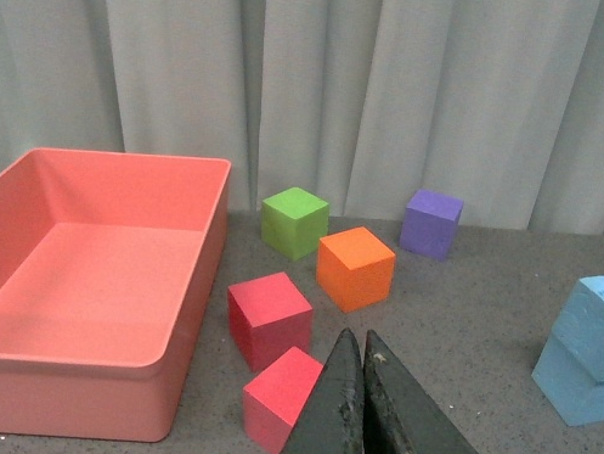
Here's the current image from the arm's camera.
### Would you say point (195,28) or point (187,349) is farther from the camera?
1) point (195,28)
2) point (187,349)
1

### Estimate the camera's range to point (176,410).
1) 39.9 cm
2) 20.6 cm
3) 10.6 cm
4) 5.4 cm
1

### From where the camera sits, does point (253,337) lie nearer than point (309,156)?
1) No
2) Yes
2

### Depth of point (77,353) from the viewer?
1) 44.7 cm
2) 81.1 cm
1

